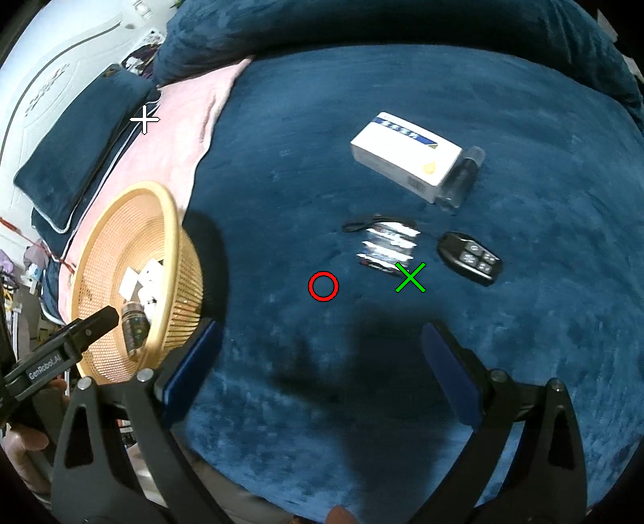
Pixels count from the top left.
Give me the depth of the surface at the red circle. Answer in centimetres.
23.8
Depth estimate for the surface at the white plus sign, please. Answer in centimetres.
59.5
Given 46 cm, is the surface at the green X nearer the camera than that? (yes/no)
Yes
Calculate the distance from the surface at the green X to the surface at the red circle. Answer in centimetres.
8.3
